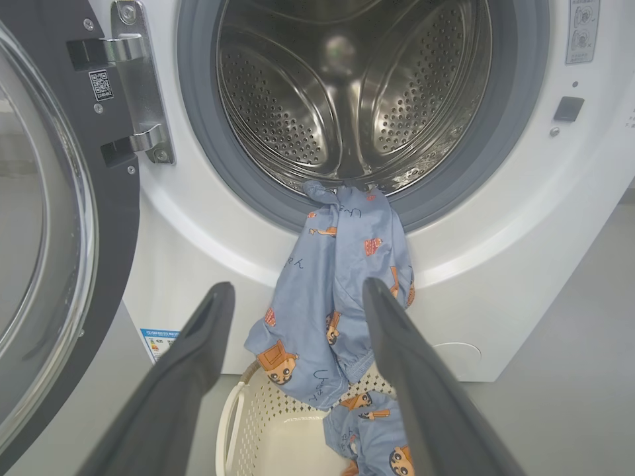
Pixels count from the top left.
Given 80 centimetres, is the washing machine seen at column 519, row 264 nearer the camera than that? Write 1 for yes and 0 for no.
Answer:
1
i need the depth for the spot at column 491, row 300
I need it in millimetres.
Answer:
roughly 422 millimetres
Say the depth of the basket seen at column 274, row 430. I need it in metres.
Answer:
roughly 0.47 metres
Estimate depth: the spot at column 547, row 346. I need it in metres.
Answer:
roughly 0.64 metres
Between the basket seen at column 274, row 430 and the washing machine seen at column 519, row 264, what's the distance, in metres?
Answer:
roughly 0.41 metres
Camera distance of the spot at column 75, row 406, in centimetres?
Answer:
roughly 48 centimetres
